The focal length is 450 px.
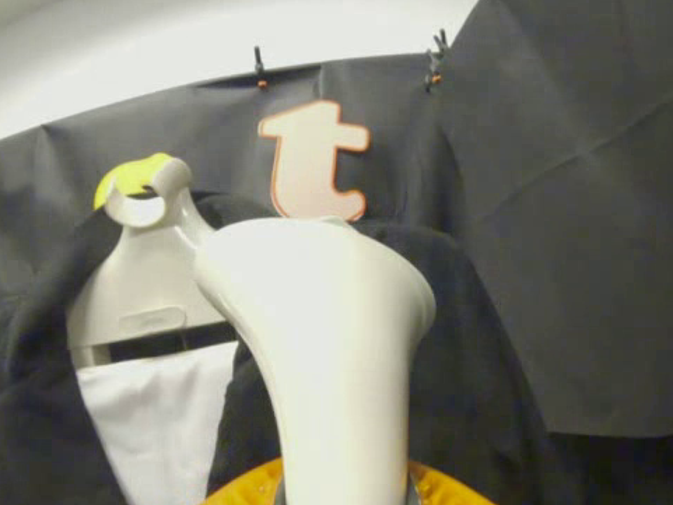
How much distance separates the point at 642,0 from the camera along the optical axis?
0.319m

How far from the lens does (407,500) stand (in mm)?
103

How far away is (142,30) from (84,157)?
511 mm

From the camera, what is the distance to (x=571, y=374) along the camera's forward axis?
513 millimetres

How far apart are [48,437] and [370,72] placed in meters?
0.857

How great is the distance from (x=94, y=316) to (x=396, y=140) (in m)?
0.670

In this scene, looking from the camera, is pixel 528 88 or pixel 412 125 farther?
pixel 412 125

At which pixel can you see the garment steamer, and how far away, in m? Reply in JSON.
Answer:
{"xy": [335, 399], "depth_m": 0.113}

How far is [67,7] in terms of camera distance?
100.7cm

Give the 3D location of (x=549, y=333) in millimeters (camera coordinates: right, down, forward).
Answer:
(289, 123, 557)

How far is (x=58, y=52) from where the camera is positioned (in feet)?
3.100

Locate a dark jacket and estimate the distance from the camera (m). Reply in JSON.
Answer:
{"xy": [483, 385], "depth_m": 0.216}

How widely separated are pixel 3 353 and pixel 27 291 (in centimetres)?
4.9

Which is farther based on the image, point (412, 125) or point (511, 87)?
point (412, 125)

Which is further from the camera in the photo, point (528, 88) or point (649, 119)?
point (528, 88)

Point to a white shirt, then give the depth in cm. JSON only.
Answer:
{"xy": [163, 439], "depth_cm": 21.5}

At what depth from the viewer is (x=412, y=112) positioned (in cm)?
81.7

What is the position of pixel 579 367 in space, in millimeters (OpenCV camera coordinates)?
(310, 164, 498)

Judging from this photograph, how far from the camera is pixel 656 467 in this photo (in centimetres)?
37.7

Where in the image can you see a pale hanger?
[139, 294]

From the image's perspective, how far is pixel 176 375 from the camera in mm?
226
